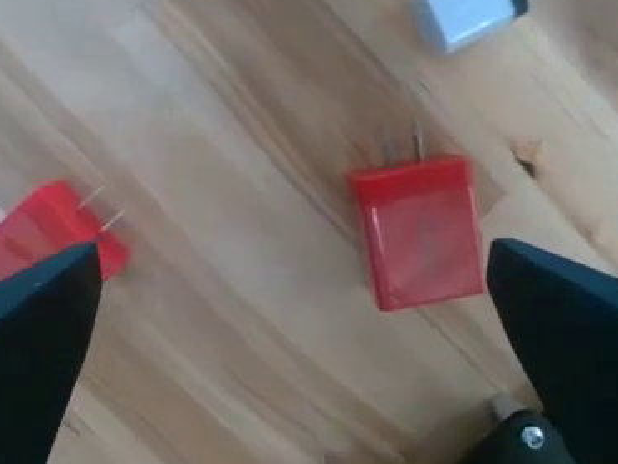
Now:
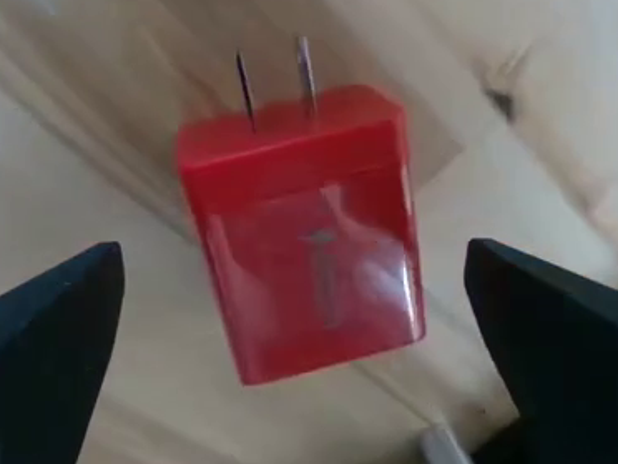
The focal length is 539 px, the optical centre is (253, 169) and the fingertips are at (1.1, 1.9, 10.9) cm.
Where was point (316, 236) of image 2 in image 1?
[424, 222]
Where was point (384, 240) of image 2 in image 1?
[461, 228]
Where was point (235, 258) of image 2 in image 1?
[380, 229]
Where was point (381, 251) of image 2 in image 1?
[459, 235]
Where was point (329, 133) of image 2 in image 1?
[430, 167]
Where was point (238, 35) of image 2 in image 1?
[381, 124]
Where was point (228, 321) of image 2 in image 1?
[374, 268]
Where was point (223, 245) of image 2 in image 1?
[375, 222]
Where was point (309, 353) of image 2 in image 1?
[419, 293]
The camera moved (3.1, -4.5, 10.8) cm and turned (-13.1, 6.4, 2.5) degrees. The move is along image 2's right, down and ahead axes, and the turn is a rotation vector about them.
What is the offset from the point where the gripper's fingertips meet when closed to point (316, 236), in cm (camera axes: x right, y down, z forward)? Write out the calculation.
Same point in image 1: (424, 222)
Lens distortion: small
Without the rotation = (424, 222) rotated by (13.1, -6.4, -2.5) degrees = (360, 92)
Shift in y = 92 − 236 = -144 px
Pixels from centre = 92 − 169 = -77 px
Depth = (focal length × move down − pixels from centre × move ahead) / shift = (539 × (-4.5) − (-77) × 10.8) / (-144) = (-2425.5 − (-831.6)) / (-144) = -1593.9 / (-144) = 11.1 cm
Right of the camera = (x − centre x) × depth / focal length = (316 − 253) × 11.1 / 539 = 1.3 cm
Down from the camera = (y − centre y) × depth / focal length = (236 − 169) × 11.1 / 539 = 1.4 cm
Offset = (right, down, depth) − fingertips = (1.3, 1.4, 11.1) − (1.1, 1.9, 10.9) = (0.2, -0.5, 0.2) cm
Would closing now pinch that exact spot? yes
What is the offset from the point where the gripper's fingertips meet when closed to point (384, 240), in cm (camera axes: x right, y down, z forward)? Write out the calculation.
Same point in image 1: (461, 228)
Lens distortion: small
Without the rotation = (461, 228) rotated by (13.1, -6.4, -2.5) degrees = (394, 97)
Shift in y = 97 − 240 = -143 px
Pixels from centre = 97 − 169 = -72 px
Depth = (focal length × move down − pixels from centre × move ahead) / shift = (539 × (-4.5) − (-72) × 10.8) / (-143) = (-2425.5 − (-777.6)) / (-143) = -1647.9 / (-143) = 11.5 cm
Right of the camera = (x − centre x) × depth / focal length = (384 − 253) × 11.5 / 539 = 2.8 cm
Down from the camera = (y − centre y) × depth / focal length = (240 − 169) × 11.5 / 539 = 1.5 cm
Offset = (right, down, depth) − fingertips = (2.8, 1.5, 11.5) − (1.1, 1.9, 10.9) = (1.7, -0.4, 0.6) cm
Would closing now pinch that exact spot? maybe
